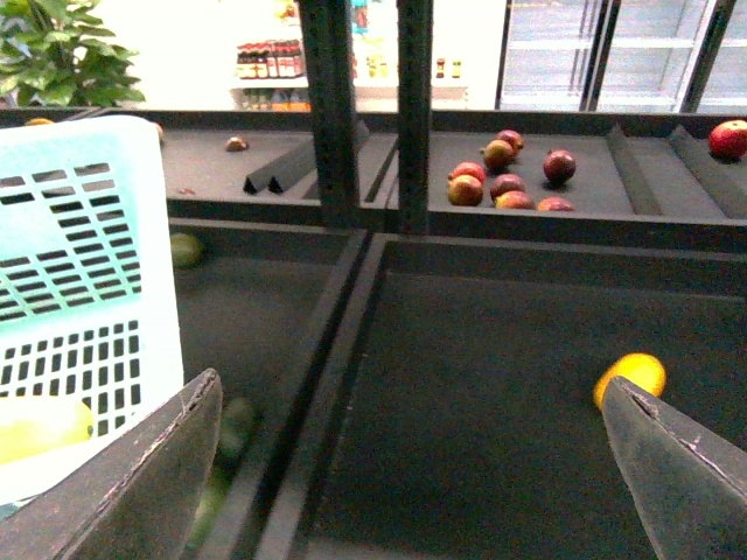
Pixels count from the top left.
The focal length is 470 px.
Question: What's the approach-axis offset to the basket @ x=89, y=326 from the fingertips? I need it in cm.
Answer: About 29.1 centimeters, forward only.

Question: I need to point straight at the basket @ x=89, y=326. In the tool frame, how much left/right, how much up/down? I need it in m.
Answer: It's 0.285 meters to the left and 0.188 meters down in the gripper's frame.

